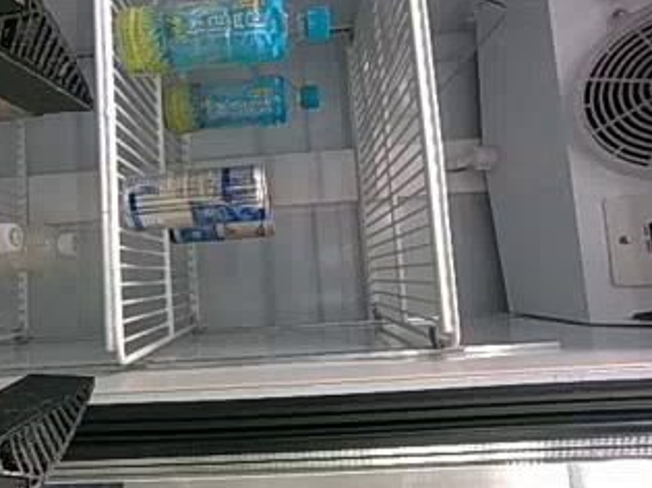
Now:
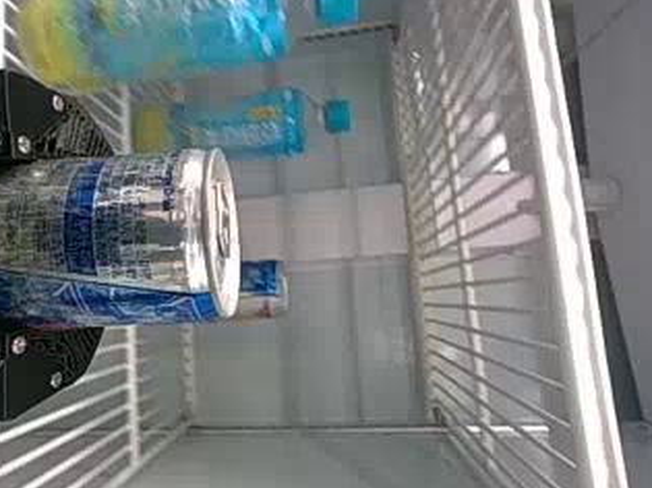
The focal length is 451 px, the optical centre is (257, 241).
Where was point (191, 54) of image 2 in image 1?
[227, 55]
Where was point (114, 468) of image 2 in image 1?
[158, 336]
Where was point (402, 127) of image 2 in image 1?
[355, 106]
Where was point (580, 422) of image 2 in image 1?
[435, 251]
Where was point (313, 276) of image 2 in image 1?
[287, 217]
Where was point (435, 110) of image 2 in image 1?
[377, 94]
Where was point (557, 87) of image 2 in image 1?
[432, 86]
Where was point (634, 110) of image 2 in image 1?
[506, 100]
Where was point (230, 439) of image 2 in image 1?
[229, 332]
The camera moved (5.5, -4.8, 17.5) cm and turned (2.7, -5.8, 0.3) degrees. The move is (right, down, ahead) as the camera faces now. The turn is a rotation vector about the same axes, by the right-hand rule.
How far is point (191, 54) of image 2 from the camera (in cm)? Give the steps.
Same point in image 1: (227, 55)
Lens distortion: small
Corrected for the turn = (227, 55) rotated by (-2.7, 5.8, -0.3) degrees = (272, 80)
Disparity in x = 272 − 191 = 81 px
Pixels from centre = 272 − 257 = 15 px
Depth = (focal length × move right − pixels from centre × move ahead) ÷ disparity = (451 × 5.5 − 15 × 17.5) ÷ 81 = (2480.5 − 262.5) ÷ 81 = 2218 ÷ 81 = 27.4 cm
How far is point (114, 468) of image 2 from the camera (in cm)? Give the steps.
Same point in image 1: (158, 336)
Lens distortion: small
Corrected for the turn = (158, 336) rotated by (-2.7, 5.8, -0.3) degrees = (205, 357)
Disparity in y = 357 − 468 = -111 px
Pixels from centre = 357 − 241 = 116 px
Depth = (focal length × move down − pixels from centre × move ahead) ÷ disparity = (451 × (-4.8) − 116 × 17.5) ÷ (-111) = (-2164.8 − 2030) ÷ (-111) = -4194.8 ÷ (-111) = 37.8 cm
